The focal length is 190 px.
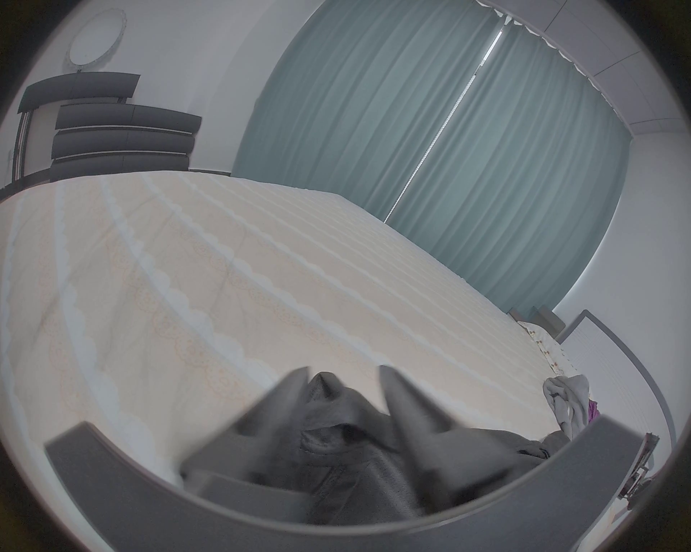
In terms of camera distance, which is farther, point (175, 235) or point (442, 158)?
point (442, 158)

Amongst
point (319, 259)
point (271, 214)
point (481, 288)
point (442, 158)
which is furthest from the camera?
point (481, 288)

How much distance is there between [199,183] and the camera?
11.17 inches

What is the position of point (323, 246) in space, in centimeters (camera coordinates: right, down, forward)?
(-3.7, -5.1, 32.1)

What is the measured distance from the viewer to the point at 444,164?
3.498 feet

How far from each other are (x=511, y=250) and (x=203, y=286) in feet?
5.503

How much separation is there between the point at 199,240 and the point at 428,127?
148.9 cm

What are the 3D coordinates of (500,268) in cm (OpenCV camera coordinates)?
(118.7, -5.6, 116.5)

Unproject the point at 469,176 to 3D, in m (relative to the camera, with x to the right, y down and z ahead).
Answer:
(0.850, -0.681, 1.037)

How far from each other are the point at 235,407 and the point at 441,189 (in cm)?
144.4

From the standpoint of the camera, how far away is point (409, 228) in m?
1.292

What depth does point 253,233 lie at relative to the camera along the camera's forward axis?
0.798ft

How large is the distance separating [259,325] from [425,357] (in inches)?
7.49

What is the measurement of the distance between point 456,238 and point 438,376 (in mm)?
1293

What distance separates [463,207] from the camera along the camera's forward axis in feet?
3.685

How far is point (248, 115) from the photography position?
1.314 meters

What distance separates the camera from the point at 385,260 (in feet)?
1.456

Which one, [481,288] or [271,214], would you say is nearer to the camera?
[271,214]

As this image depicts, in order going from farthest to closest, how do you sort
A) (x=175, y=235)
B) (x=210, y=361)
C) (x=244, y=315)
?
(x=175, y=235) > (x=244, y=315) > (x=210, y=361)

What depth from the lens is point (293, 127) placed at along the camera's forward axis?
4.322 feet

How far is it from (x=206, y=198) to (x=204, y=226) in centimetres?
10.0

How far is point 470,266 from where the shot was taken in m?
1.236
